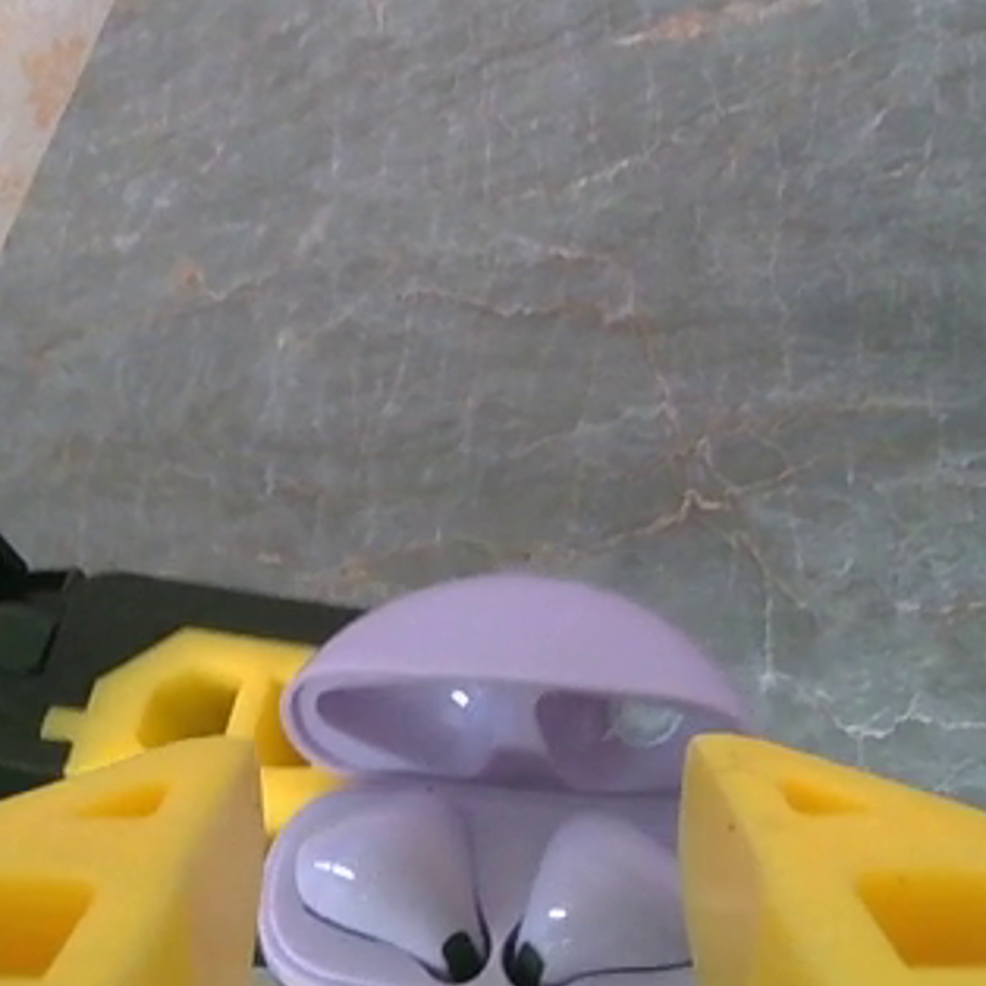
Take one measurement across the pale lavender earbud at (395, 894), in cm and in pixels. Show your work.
Actual size ≈ 1.6 cm
Edge pixels: (312, 912), (472, 879)
Size in pixels = √((472 - 312)² + (912 - 879)²) = 163 px
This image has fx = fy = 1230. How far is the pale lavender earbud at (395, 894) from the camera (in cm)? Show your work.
Depth = focal length × actual size / size in pixels = 1230 × 1.6 / 163 = 12.1 cm
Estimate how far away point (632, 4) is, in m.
0.426
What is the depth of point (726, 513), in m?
0.332
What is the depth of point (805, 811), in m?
0.078
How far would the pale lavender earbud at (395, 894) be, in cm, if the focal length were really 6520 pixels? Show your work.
Depth = focal length × actual size / size in pixels = 6520 × 1.6 / 163 = 64.0 cm
